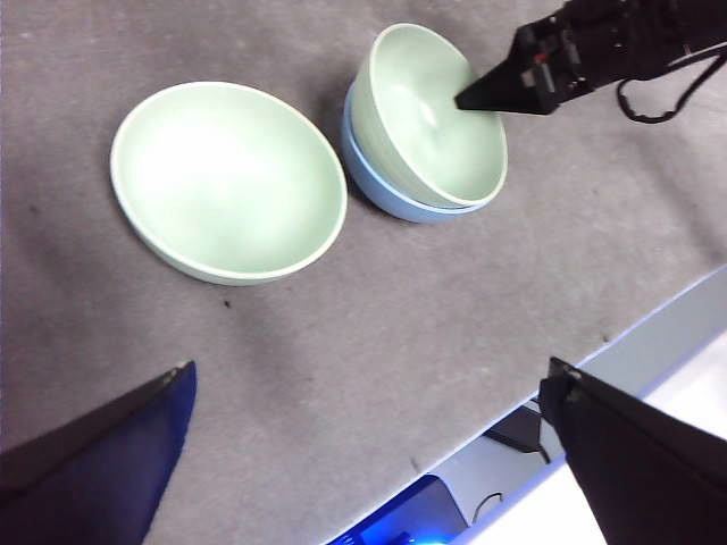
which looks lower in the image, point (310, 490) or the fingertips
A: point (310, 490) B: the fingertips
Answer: A: point (310, 490)
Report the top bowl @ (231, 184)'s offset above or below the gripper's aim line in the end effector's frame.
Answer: up: 0.003 m
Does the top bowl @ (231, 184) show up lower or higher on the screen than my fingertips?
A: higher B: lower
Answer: A: higher
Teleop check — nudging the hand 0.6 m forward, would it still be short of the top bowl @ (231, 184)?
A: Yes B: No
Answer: B: No
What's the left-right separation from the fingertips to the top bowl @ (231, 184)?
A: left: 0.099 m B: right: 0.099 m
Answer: A: left: 0.099 m
